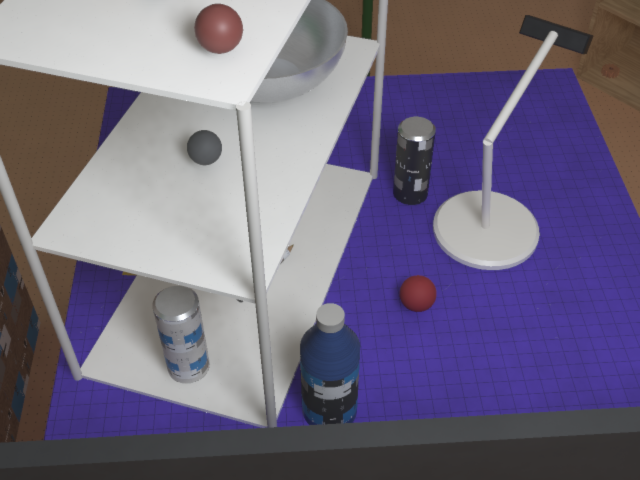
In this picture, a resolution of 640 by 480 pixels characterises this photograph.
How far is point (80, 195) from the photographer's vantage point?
3.043 feet

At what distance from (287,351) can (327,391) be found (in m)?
0.15

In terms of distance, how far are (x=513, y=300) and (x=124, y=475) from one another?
0.68m

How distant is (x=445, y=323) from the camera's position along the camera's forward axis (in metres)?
1.11

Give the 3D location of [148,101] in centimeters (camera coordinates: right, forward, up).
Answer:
(-21.3, 104.2, 17.2)

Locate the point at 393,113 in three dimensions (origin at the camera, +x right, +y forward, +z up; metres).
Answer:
(0.124, 1.416, 0.214)

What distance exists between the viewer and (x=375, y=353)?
108.0 cm

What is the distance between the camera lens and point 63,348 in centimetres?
100.4

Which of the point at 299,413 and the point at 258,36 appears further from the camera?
the point at 299,413

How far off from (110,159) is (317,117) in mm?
251

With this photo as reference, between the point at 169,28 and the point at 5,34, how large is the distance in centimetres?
14.0

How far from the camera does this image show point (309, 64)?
3.545ft

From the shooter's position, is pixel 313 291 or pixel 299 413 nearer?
pixel 299 413

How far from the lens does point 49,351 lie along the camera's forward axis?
1.90 m

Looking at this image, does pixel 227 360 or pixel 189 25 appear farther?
pixel 227 360

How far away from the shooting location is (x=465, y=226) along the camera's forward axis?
3.968 feet

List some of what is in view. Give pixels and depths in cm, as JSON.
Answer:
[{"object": "ball", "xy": [218, 28], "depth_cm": 66.6}]

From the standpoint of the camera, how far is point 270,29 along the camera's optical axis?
28.34 inches
